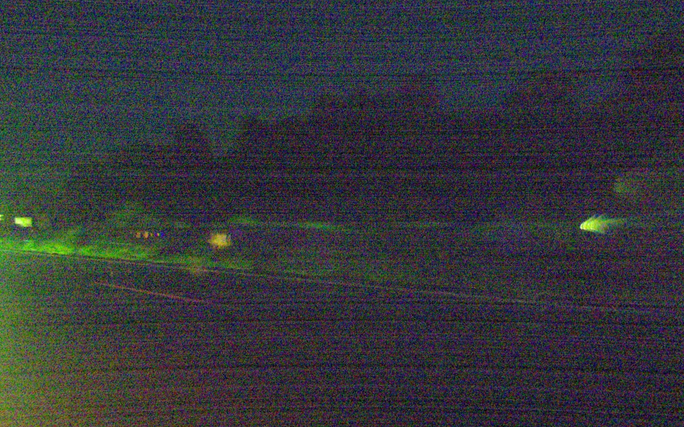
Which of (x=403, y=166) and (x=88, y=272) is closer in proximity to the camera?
(x=88, y=272)

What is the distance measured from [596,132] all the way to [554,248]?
77.6ft

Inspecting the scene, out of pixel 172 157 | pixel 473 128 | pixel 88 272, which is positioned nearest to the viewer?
pixel 88 272

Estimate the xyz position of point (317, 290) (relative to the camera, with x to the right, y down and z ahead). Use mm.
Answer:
(-580, 1758, 11305)

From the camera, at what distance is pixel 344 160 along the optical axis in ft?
161

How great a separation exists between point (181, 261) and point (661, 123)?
27.5 meters

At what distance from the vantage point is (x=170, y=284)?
1309 centimetres

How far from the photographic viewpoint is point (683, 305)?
846 cm

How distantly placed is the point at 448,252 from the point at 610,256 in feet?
12.8

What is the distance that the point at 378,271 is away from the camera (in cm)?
1380

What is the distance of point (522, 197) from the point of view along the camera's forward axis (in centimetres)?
3420

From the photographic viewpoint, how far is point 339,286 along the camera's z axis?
12.0 metres

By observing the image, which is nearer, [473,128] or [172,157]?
[473,128]

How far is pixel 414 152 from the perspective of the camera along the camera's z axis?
137 ft

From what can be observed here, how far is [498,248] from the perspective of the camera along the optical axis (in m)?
13.6

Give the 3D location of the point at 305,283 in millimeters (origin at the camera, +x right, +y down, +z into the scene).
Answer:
(-957, 1807, 12708)

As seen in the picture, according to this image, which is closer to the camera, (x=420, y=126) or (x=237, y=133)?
(x=420, y=126)

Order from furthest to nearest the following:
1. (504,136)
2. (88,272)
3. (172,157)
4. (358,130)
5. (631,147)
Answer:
(172,157) → (358,130) → (504,136) → (631,147) → (88,272)

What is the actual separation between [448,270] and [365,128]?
3466cm

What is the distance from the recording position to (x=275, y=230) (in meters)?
18.3

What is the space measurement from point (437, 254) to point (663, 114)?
955 inches

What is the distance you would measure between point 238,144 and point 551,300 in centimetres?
5796

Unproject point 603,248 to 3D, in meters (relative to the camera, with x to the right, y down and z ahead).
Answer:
(5.74, 0.73, 10.44)
